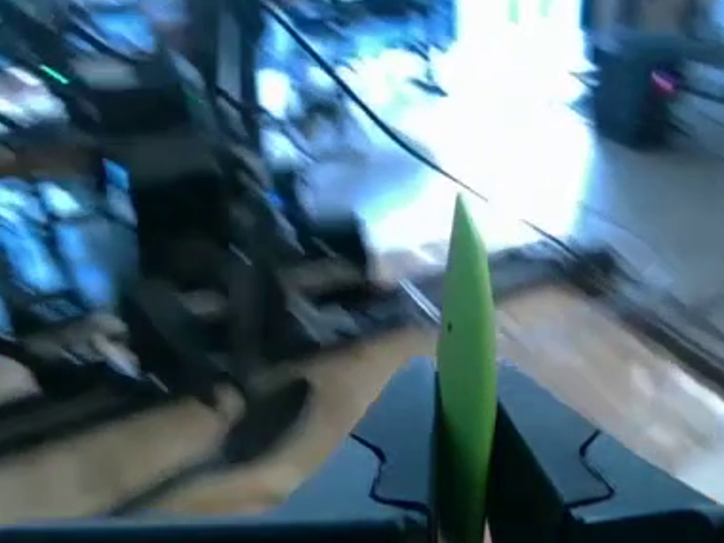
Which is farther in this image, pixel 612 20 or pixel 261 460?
pixel 612 20

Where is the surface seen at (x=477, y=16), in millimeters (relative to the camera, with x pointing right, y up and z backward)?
(817, 1792, -4330)

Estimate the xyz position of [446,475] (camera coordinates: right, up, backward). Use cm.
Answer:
(1.1, -2.7, -8.1)

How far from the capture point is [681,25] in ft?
11.937

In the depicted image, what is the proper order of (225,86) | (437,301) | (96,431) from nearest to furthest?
(225,86), (96,431), (437,301)

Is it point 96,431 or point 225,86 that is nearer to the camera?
point 225,86

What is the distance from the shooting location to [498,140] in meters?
3.934

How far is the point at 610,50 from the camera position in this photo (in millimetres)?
3593

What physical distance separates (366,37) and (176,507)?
415.4 cm

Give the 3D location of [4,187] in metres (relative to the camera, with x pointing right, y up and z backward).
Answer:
(-0.802, 0.188, -1.459)

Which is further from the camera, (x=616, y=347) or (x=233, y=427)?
(x=616, y=347)

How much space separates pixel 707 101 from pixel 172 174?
13.242ft

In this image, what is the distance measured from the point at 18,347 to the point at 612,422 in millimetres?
531

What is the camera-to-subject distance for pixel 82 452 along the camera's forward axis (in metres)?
0.588

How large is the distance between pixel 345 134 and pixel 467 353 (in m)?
3.807

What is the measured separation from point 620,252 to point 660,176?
281.8 cm

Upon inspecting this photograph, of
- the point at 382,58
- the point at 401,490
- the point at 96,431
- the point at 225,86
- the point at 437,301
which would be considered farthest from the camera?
the point at 382,58

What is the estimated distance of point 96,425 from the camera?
0.615 metres

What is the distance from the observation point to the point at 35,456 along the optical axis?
590 millimetres

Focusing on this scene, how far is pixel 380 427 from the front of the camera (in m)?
0.077

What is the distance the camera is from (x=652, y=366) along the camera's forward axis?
61.0 centimetres

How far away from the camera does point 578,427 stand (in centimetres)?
7.6

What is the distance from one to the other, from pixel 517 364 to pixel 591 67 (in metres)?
3.864
